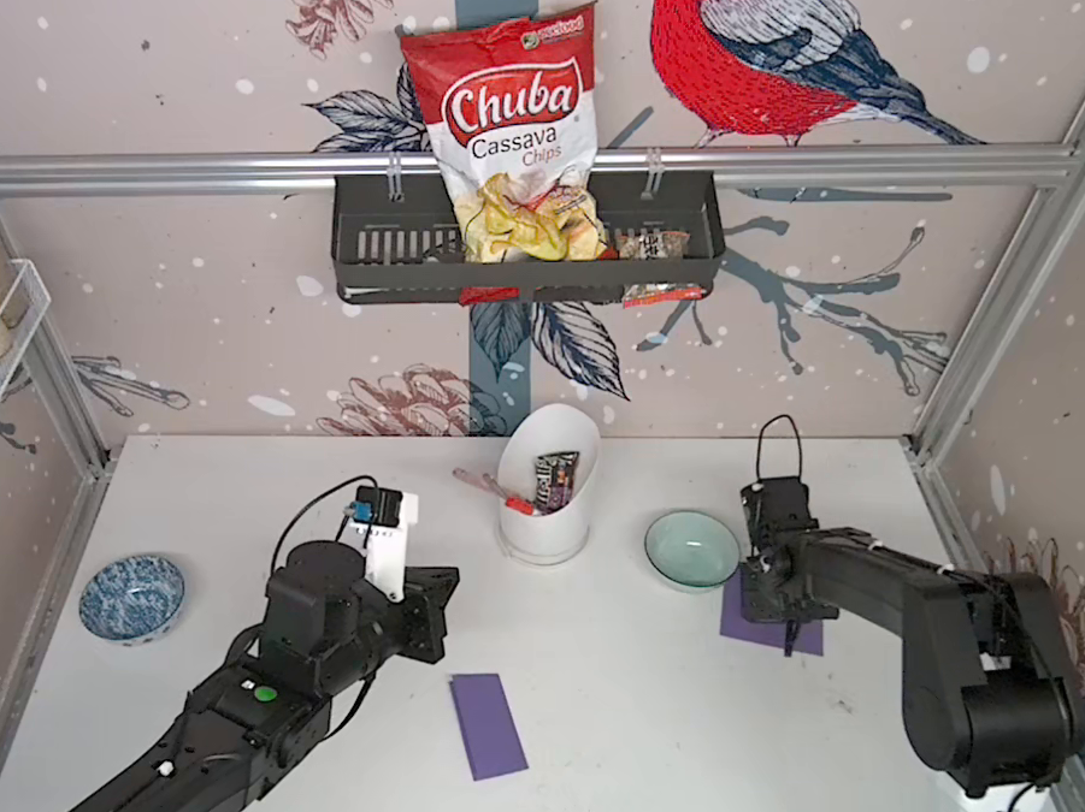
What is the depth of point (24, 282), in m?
0.909
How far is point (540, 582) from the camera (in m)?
1.088
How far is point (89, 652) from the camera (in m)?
1.008
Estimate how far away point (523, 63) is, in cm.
80.0
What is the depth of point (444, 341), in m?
1.169
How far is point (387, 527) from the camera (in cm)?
70.9
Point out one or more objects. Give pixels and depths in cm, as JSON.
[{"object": "black hanging wire basket", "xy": [395, 236], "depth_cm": 96.1}, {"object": "red Chuba chips bag", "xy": [511, 107], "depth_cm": 81.5}, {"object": "blue patterned bowl", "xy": [135, 599], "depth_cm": 106.6}]
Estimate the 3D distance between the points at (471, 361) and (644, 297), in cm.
33.7
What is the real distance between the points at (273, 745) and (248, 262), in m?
0.693
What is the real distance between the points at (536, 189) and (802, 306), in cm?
46.3
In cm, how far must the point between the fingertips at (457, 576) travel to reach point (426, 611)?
11.1
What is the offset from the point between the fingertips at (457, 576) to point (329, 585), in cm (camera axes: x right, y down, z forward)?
-8.7, -0.8, -20.1
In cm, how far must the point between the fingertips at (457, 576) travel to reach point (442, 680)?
23.3
